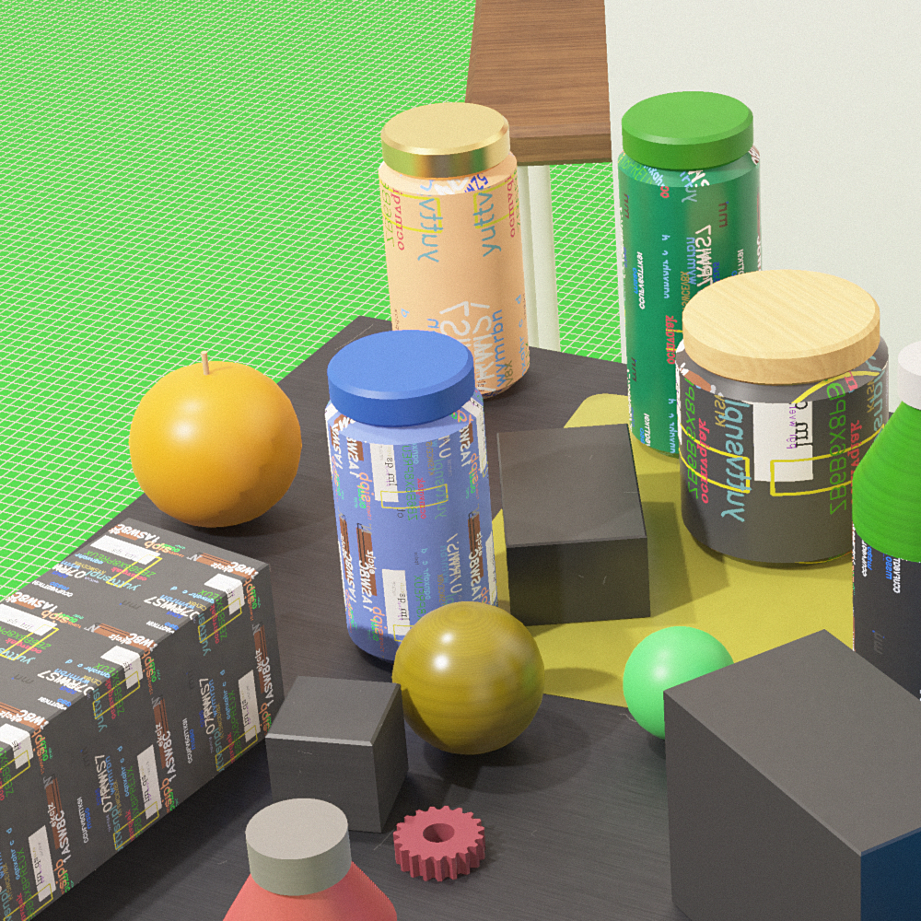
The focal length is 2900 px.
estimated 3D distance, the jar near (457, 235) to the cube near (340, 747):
32.9 cm
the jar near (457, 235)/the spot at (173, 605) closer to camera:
the spot at (173, 605)
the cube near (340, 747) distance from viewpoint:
102.9 cm
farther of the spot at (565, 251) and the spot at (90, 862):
the spot at (565, 251)
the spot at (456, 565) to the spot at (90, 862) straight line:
18.5 cm
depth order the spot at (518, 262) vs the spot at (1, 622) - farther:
the spot at (518, 262)
